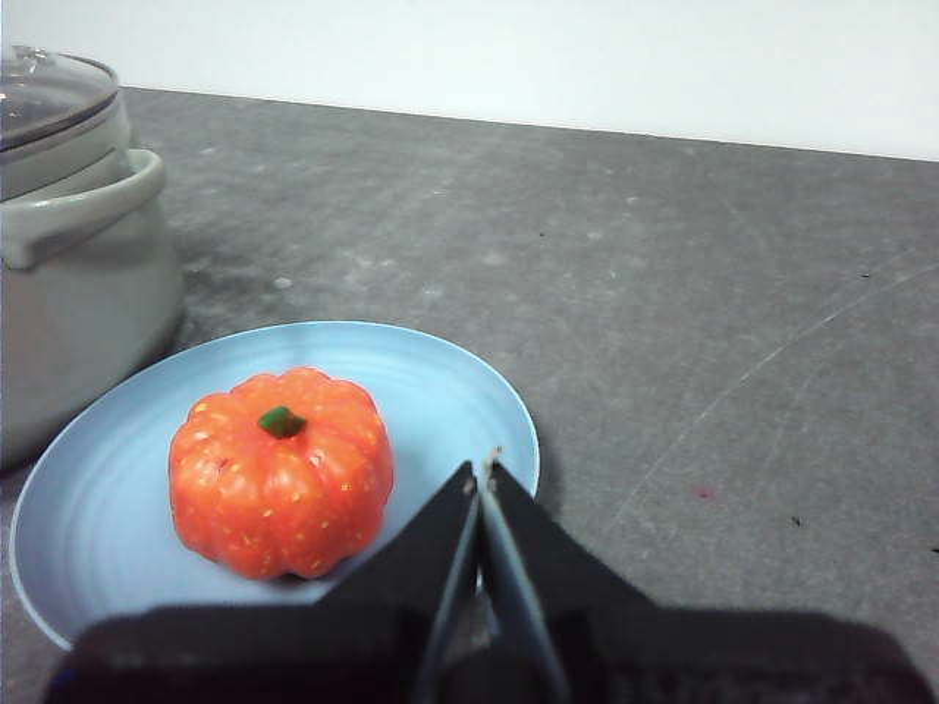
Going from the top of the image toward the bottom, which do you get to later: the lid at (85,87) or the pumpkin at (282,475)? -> the pumpkin
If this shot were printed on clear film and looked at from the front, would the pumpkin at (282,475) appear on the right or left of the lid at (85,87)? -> right
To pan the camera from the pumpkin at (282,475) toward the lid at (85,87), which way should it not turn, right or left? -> right
